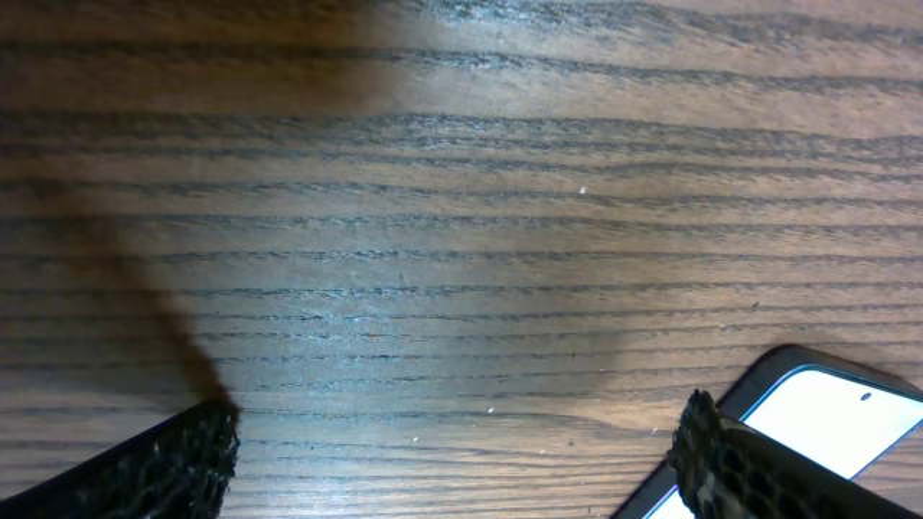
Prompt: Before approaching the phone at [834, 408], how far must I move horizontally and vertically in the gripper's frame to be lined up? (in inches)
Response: 4.3 in right and 1.0 in down

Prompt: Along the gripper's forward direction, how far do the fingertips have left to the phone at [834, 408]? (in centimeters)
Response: approx. 3.2 cm

